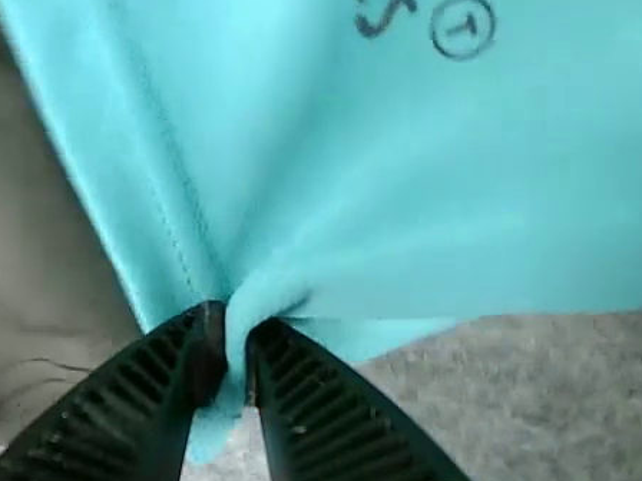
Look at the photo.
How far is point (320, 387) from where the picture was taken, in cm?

10.6 centimeters

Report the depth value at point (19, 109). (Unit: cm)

11.7 centimeters

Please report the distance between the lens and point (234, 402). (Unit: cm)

13.3 centimeters

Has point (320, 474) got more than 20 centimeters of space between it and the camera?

no

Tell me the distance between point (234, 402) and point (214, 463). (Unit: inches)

1.3 inches

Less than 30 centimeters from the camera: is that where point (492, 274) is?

yes

